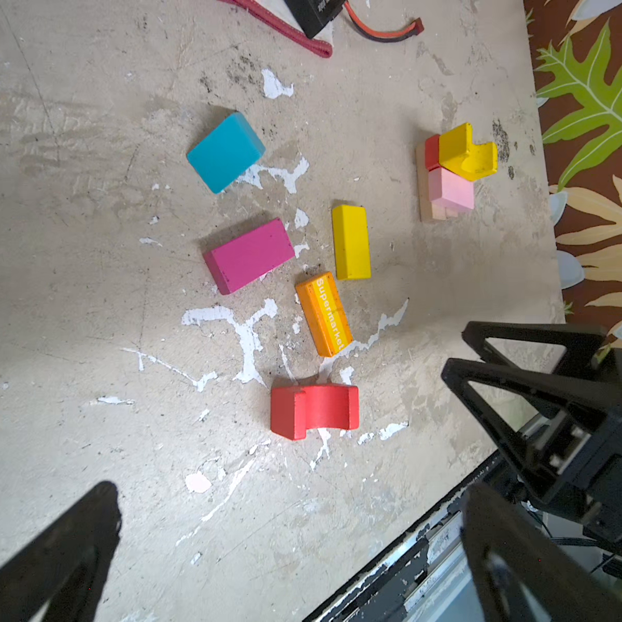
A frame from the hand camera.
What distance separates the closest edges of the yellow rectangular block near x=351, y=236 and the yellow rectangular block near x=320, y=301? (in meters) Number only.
0.015
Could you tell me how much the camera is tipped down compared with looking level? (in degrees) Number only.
52
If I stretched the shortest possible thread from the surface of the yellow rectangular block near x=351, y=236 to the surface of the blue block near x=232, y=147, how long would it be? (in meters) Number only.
0.082
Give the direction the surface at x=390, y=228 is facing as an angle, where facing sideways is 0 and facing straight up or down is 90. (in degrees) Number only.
90
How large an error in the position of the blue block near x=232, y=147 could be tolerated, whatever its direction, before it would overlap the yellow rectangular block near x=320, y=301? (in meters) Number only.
0.084
